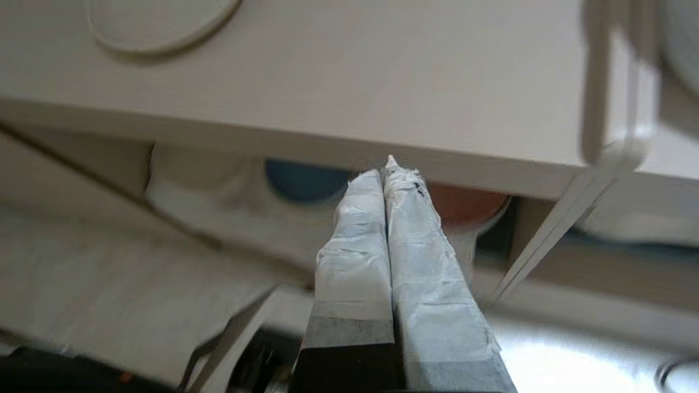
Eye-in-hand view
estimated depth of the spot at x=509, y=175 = 35 centimeters.
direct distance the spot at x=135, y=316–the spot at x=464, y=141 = 139 centimeters.
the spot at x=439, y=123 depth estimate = 35 centimeters.
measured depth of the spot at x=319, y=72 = 39 centimeters.
